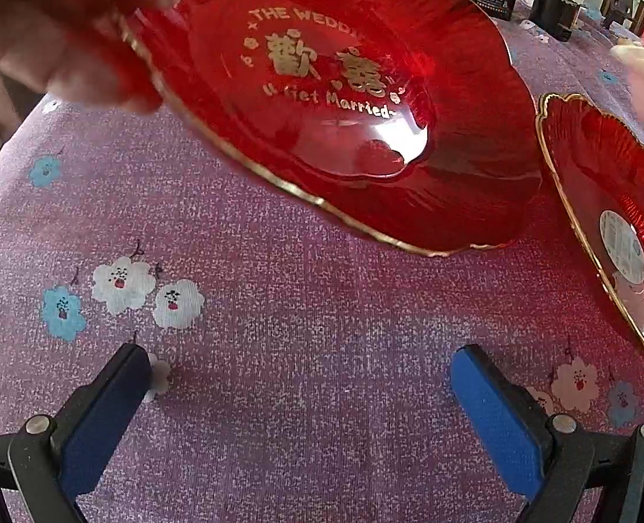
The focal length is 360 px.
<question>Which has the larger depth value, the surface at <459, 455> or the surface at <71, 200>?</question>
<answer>the surface at <71, 200></answer>
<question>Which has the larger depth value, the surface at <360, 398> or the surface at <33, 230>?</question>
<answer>the surface at <33, 230></answer>
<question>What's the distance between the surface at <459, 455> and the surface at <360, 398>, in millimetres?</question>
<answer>46mm</answer>
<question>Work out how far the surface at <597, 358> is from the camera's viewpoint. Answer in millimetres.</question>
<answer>131mm</answer>
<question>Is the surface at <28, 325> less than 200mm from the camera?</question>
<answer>yes</answer>
